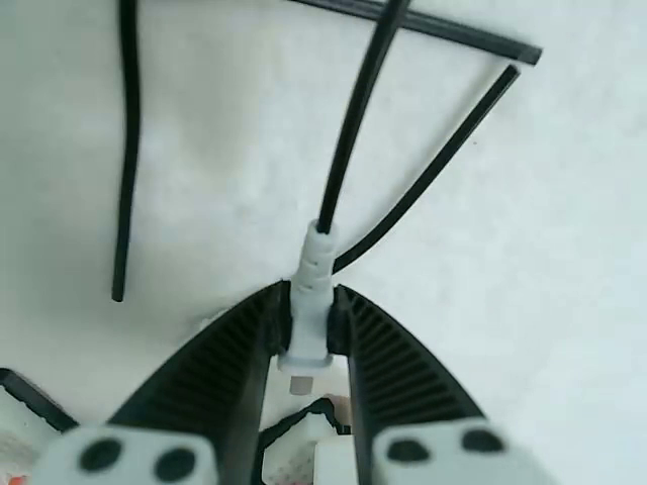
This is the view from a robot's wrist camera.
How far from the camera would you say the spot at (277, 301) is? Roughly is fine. roughly 5 inches
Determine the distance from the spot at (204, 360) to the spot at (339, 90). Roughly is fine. roughly 4 inches
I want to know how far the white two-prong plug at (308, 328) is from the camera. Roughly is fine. roughly 5 inches
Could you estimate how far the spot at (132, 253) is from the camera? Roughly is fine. roughly 8 inches
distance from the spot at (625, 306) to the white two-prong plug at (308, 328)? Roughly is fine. roughly 6 inches
